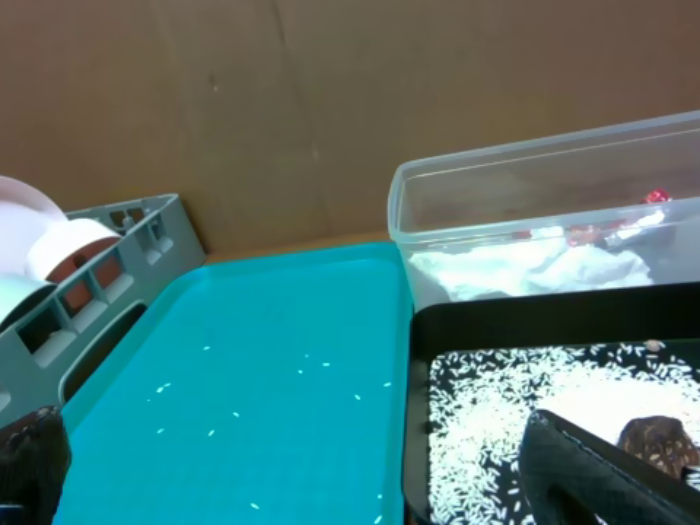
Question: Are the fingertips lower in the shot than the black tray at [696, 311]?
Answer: Yes.

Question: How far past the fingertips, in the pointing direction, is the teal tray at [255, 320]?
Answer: 35.0 cm forward.

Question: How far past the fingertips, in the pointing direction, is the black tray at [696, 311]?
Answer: 20.2 cm forward.

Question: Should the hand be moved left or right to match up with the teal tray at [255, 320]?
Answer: The teal tray at [255, 320]? left.

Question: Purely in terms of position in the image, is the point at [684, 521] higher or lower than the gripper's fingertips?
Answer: In the image, the point at [684, 521] appears lower than the gripper's fingertips.

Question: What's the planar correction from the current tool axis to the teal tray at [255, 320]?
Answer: The sideways and vertical offset from the gripper's axis to the teal tray at [255, 320] is 4.0 cm to the left and 18.9 cm down.

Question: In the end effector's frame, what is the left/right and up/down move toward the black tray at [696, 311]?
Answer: Move 27.0 cm to the right and 9.0 cm down.

